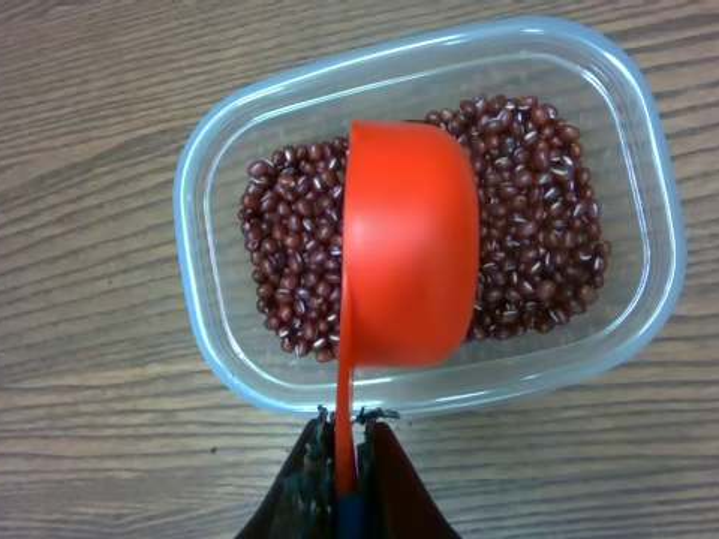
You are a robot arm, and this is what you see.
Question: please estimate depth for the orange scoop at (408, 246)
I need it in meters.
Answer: Approximately 0.094 m

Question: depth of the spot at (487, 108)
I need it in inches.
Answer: Approximately 7.2 in

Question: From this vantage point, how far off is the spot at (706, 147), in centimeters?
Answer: Approximately 20.7 cm

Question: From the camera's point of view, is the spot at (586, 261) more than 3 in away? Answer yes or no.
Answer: Yes

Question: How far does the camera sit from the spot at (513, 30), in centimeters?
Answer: Approximately 15.0 cm

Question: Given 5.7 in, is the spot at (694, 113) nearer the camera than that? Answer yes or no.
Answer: No

